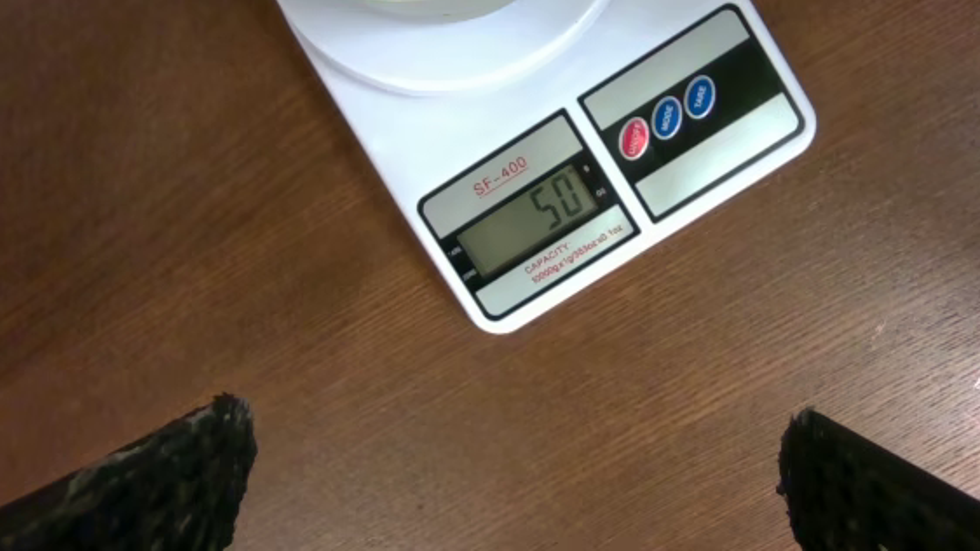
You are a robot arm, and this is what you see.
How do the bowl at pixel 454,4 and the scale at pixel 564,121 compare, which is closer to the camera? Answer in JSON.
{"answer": "bowl"}

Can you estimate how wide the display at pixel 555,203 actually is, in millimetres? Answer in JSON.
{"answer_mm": 19}

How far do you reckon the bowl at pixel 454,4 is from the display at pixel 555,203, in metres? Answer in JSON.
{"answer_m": 0.079}

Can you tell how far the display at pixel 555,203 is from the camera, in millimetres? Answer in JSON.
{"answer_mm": 215}

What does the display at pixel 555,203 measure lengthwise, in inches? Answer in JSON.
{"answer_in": 2.0}

